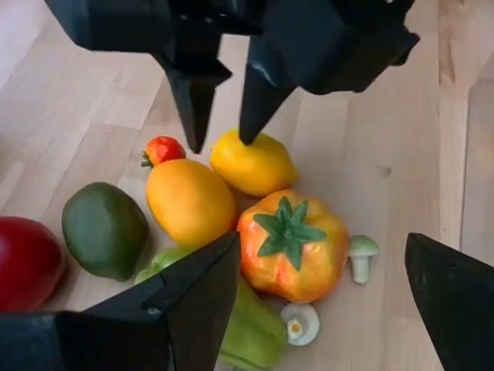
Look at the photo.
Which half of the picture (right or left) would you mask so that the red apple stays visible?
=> right
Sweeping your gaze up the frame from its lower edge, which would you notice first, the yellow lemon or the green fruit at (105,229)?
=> the green fruit
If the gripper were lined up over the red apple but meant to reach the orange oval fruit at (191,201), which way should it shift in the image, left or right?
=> right
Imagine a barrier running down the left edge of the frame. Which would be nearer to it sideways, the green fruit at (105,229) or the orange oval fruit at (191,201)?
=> the green fruit
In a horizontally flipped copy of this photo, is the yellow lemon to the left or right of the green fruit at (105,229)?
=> left
